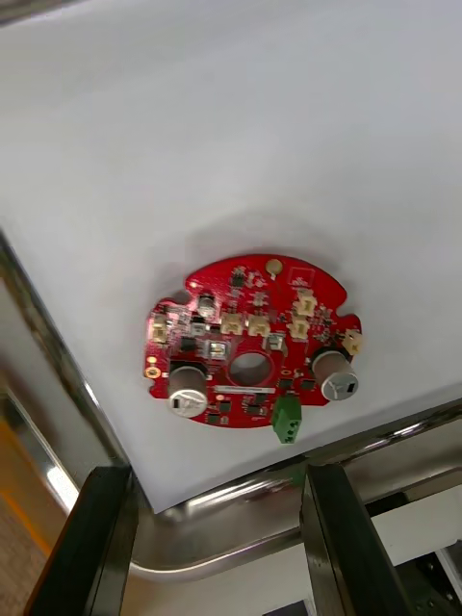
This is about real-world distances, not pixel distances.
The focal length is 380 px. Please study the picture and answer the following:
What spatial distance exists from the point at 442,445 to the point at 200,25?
208mm

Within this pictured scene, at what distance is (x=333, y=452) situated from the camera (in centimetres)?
19.3

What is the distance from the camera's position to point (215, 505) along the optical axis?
0.623 feet

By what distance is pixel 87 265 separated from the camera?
0.150 meters

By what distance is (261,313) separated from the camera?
0.499 ft

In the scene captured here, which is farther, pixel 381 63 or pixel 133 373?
pixel 133 373

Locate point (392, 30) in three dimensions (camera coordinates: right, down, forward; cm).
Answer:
(6.2, -9.7, 13.5)

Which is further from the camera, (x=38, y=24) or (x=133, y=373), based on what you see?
(x=133, y=373)

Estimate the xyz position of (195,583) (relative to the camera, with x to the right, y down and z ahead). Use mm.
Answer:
(-16, 173, 226)

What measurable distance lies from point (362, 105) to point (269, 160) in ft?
0.133

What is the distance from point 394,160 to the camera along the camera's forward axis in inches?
5.92

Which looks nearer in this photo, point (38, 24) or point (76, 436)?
point (38, 24)

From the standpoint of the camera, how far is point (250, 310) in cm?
15.1

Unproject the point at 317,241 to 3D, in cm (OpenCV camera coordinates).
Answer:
(4.0, -2.4, 15.8)

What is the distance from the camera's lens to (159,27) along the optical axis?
0.126 m

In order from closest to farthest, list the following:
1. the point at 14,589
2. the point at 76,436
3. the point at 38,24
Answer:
the point at 38,24, the point at 76,436, the point at 14,589

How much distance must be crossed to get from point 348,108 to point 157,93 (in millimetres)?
71

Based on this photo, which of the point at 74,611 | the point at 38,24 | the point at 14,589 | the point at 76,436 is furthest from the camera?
the point at 14,589

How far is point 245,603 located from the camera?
9.39 inches

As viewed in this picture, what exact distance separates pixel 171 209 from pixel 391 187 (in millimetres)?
90

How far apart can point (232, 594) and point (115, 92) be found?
0.280m

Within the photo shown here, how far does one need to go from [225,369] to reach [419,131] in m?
0.124

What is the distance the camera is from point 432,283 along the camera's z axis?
17.1 cm
